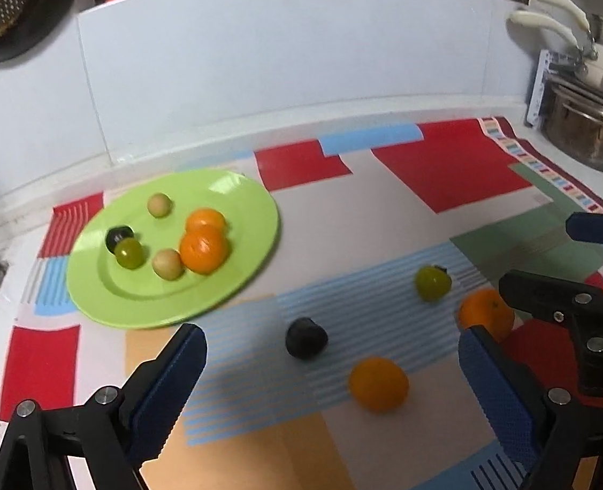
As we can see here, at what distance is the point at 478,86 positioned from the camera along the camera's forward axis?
0.447m

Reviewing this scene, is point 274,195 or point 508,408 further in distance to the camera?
point 274,195

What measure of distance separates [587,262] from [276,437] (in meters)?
0.325

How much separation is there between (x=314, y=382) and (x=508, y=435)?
0.468 ft

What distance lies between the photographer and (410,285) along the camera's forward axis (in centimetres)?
24.7

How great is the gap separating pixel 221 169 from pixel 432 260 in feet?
0.814

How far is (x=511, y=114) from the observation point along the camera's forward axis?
482mm

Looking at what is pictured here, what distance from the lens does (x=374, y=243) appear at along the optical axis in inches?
11.34

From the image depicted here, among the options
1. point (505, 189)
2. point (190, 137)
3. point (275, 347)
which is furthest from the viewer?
point (190, 137)

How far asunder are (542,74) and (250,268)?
1.928 ft

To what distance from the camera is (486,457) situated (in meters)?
0.140

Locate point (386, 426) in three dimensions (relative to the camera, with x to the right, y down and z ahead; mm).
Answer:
(48, 107, 168)

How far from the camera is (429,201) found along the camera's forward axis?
1.078 ft

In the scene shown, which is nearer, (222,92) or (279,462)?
(279,462)

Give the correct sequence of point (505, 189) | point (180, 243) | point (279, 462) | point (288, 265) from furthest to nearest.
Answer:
point (505, 189)
point (288, 265)
point (180, 243)
point (279, 462)

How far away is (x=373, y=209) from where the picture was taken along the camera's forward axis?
0.323 m

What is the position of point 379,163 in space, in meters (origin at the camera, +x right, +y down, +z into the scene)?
(0.097, -0.101, 0.392)

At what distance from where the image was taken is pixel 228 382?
0.197 m

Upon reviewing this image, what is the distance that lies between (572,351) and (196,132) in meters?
0.454

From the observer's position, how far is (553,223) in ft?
0.942

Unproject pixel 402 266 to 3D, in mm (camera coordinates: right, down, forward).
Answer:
(83, 18, 263)

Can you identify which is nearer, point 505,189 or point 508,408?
point 508,408

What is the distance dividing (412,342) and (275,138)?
0.984 feet
